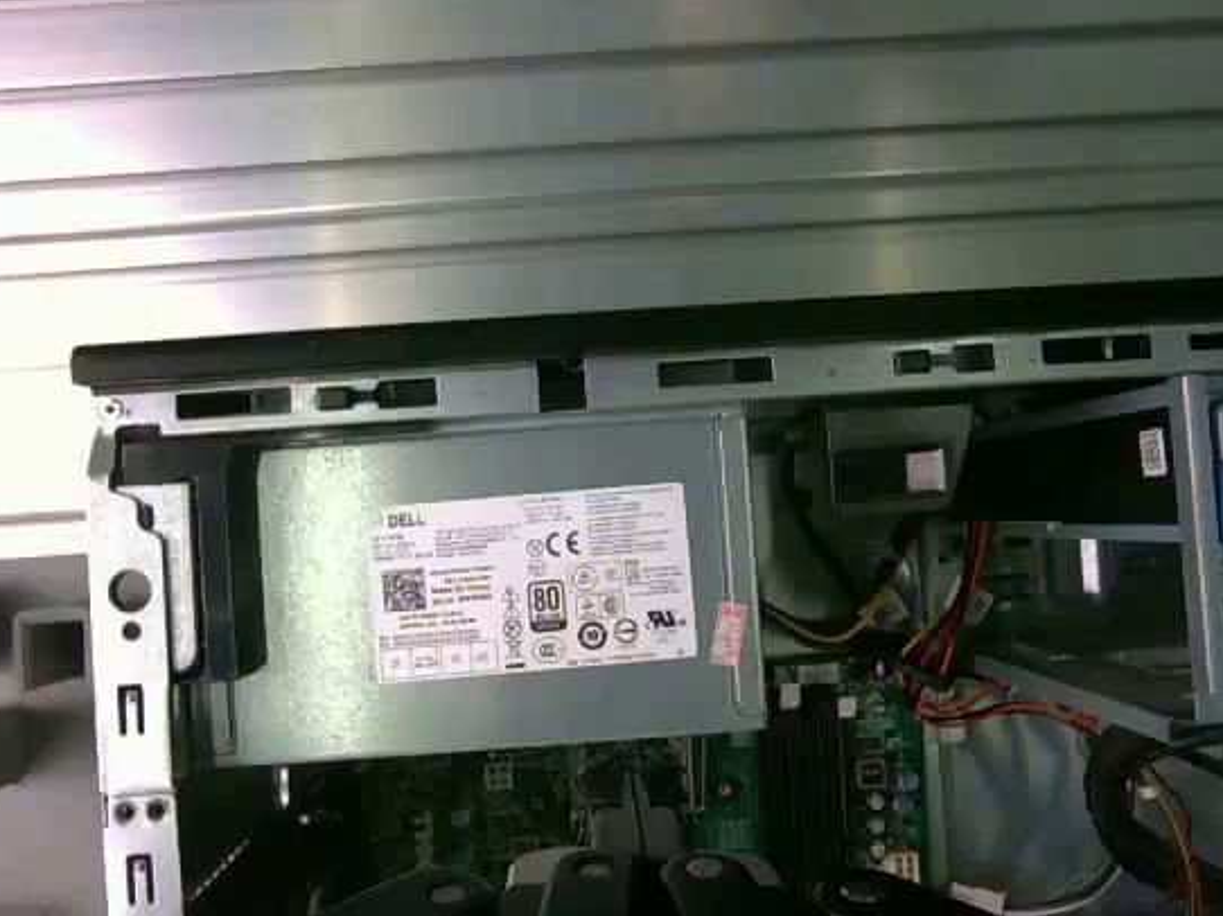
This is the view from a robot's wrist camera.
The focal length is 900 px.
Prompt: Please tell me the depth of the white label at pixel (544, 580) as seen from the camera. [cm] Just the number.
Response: 21.5

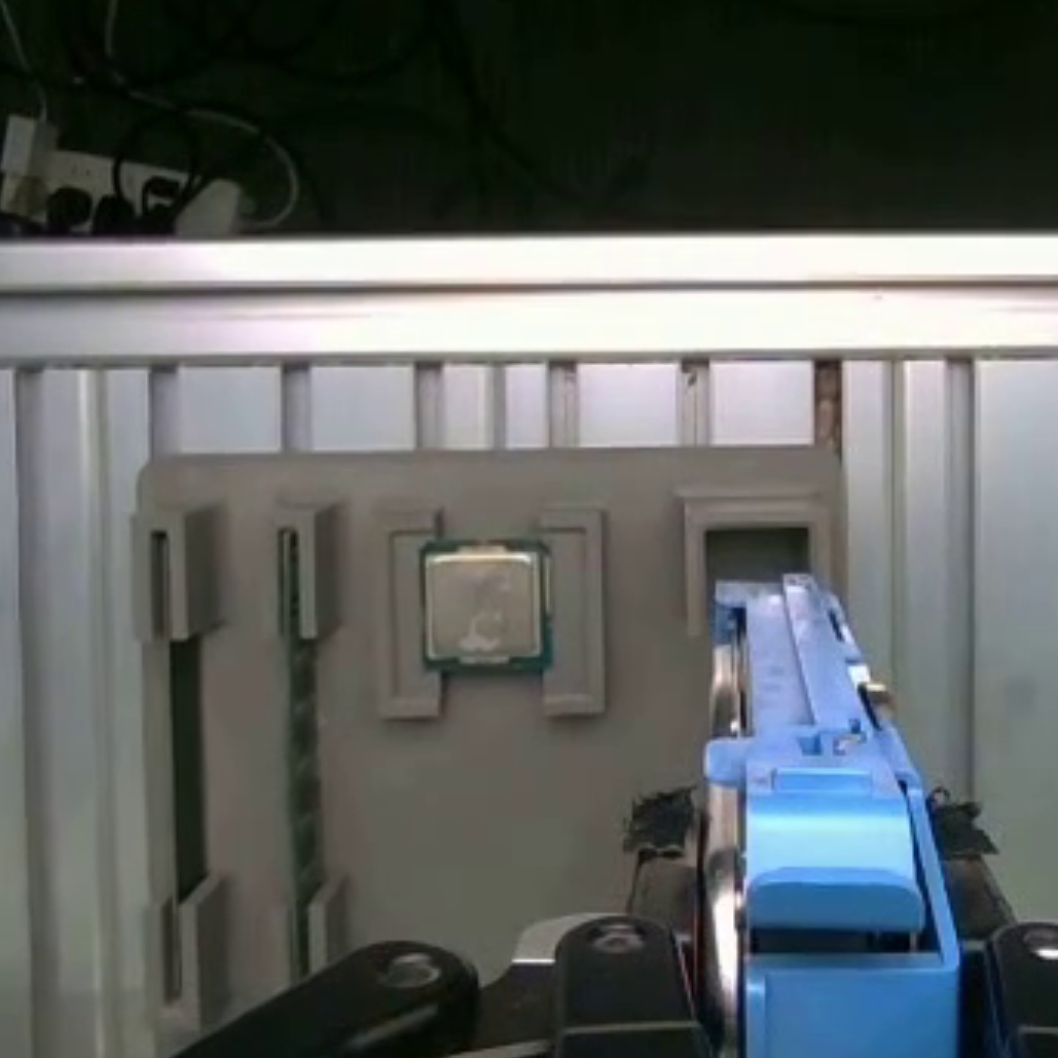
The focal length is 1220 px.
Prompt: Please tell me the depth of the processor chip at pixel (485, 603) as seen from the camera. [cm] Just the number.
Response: 34.5

